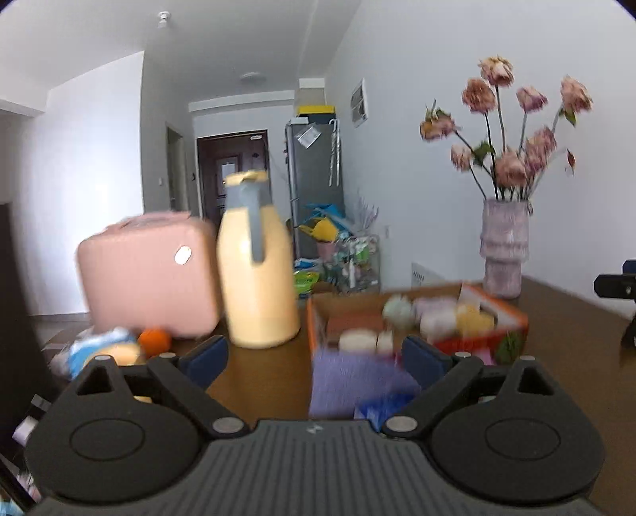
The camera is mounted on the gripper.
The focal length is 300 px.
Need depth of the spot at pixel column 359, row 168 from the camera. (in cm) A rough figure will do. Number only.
249
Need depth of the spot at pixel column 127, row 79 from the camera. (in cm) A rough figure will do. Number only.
205
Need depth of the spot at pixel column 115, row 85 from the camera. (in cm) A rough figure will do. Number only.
203
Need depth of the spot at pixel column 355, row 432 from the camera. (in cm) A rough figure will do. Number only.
6
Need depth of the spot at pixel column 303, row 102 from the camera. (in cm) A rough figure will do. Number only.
343
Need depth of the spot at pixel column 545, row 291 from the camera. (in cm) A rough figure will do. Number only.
63
